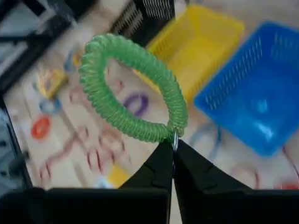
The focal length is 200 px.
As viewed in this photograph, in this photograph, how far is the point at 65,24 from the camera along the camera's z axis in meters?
0.592

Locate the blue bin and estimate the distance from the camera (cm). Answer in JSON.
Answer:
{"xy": [265, 93], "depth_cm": 28.9}

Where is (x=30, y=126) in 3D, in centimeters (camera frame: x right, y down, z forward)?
(-29.3, 3.6, 49.9)

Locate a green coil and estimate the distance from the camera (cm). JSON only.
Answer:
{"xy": [131, 87], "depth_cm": 40.8}

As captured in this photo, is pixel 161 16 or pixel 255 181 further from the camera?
pixel 161 16

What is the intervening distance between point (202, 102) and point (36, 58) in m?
0.541

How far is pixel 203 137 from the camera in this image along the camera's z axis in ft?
1.008

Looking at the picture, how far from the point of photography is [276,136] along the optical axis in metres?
0.262

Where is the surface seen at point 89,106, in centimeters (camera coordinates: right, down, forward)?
(-12.9, -1.1, 43.7)

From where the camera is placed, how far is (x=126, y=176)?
0.327 meters

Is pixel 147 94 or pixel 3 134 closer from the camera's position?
pixel 147 94

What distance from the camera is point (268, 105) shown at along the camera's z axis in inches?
11.09

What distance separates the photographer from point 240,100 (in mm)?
300

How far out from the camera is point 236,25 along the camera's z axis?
291 millimetres

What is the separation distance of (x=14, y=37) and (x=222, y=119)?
566 mm

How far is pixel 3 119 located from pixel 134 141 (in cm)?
41.2

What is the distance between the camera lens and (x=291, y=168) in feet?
0.804

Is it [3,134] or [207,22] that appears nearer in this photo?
[207,22]

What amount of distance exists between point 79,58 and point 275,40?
16.90 inches
